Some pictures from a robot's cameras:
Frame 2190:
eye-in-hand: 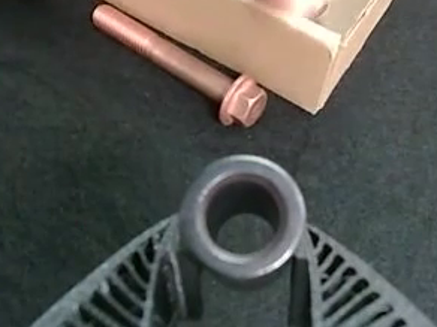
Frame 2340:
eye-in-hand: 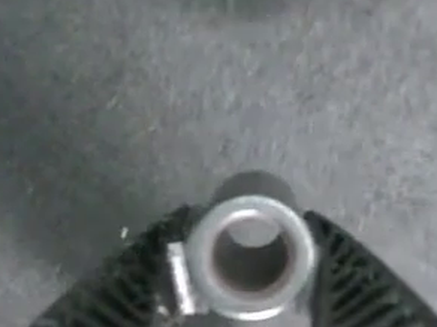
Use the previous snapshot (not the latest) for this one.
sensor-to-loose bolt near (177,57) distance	250 mm
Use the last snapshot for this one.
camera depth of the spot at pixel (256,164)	172 mm
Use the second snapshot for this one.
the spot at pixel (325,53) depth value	149 mm
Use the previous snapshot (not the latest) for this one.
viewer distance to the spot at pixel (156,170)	236 mm
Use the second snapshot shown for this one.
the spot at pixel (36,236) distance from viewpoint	200 mm
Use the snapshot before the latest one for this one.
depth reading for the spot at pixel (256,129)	247 mm
